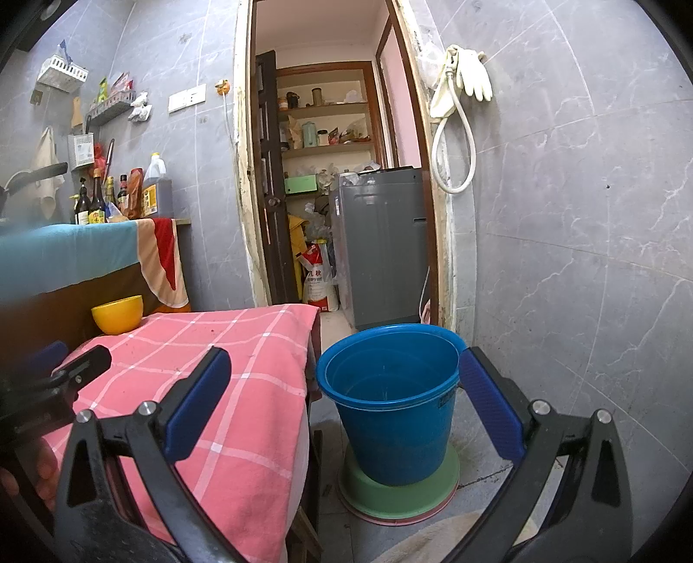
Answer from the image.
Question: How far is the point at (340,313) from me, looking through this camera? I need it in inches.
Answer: ~71.6 in

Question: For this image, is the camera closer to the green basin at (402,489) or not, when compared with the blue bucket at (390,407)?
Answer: no

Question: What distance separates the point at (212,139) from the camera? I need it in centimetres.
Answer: ~79.7 cm

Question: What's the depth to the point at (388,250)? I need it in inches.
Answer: ~51.5 in

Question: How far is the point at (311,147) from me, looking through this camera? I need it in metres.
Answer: ~1.984 m

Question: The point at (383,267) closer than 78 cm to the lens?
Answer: no

